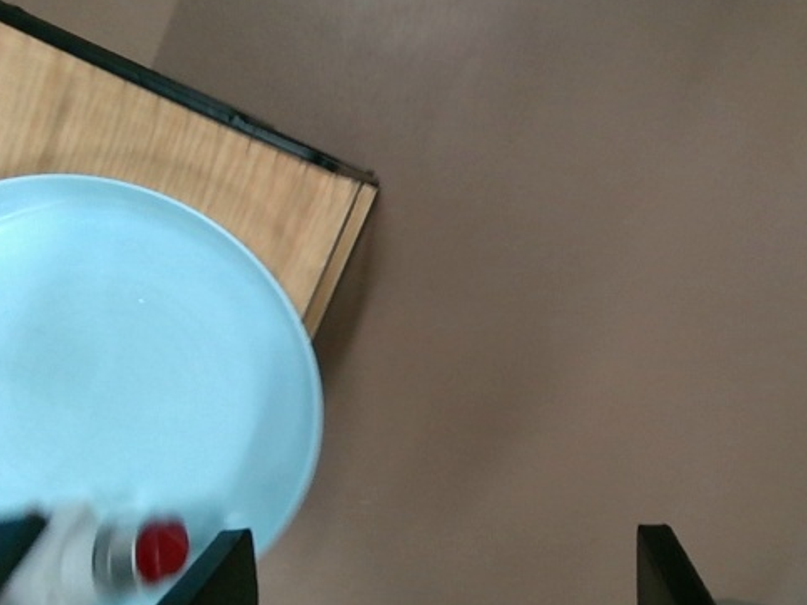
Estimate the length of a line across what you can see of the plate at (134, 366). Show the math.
True size ≈ 14.4 cm
Edge pixels: (136, 186), (136, 520)
Apparent size = 520 − 186 = 334 px
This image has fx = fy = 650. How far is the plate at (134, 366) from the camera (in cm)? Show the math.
Distance = focal length × true size ÷ apparent size = 650 × 14.4 ÷ 334 = 28.0 cm
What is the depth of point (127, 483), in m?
0.281
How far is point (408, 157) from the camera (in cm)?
42.7
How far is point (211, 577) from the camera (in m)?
0.125
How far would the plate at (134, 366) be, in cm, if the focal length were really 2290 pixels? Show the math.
Distance = focal length × true size ÷ apparent size = 2290 × 14.4 ÷ 334 = 98.7 cm
